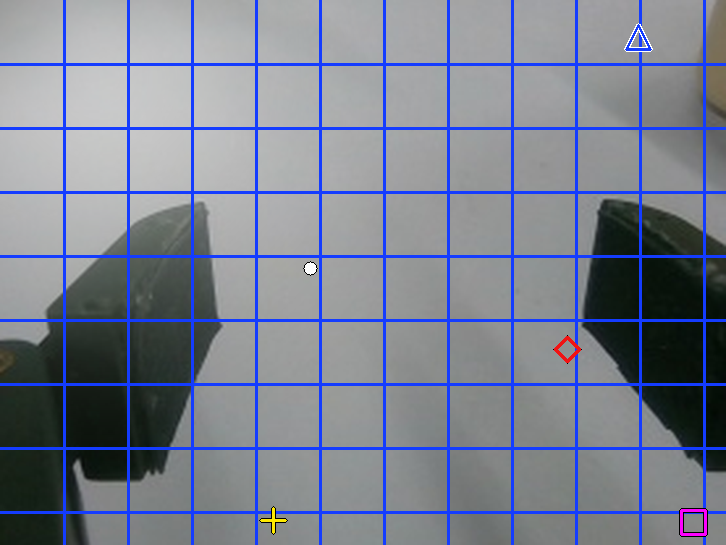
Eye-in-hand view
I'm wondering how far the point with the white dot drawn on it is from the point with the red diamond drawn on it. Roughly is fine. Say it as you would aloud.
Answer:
Four inches
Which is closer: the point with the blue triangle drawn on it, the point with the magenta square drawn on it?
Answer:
The point with the magenta square drawn on it
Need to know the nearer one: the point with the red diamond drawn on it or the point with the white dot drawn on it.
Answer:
The point with the red diamond drawn on it
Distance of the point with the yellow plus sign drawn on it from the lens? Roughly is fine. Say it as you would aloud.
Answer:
Six inches
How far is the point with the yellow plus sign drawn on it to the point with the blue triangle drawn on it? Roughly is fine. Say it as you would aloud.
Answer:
Ten inches
